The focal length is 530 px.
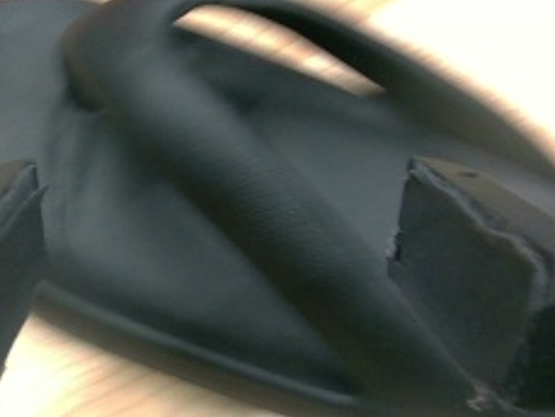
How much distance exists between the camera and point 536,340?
8.0 cm

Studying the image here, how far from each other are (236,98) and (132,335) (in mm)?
93

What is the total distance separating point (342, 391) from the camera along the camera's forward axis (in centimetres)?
16.3

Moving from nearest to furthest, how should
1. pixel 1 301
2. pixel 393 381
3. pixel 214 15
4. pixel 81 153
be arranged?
pixel 1 301 → pixel 393 381 → pixel 81 153 → pixel 214 15

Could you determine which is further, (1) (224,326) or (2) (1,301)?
(1) (224,326)

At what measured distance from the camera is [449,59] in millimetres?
229

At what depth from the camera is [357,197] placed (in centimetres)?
19.2

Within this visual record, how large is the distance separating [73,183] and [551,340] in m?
0.143

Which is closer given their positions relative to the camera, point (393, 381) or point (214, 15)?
point (393, 381)

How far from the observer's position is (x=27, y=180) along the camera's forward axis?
0.302ft

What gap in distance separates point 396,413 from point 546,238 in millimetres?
98

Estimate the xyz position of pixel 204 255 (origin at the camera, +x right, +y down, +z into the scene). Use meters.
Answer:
(-0.024, 0.016, 0.172)

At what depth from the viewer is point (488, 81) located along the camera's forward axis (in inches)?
9.00

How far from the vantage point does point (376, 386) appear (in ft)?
0.507

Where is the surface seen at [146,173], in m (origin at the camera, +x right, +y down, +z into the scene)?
(-0.045, -0.012, 0.177)

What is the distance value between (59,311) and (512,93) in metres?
0.193

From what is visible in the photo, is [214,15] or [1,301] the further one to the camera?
[214,15]

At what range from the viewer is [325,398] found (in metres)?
0.162

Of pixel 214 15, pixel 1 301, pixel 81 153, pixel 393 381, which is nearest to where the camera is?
pixel 1 301

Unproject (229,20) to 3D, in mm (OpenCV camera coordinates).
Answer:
(-20, -76, 213)

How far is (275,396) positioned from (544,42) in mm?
187

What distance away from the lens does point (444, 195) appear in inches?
3.81

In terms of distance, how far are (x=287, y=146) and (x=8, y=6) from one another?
121 mm
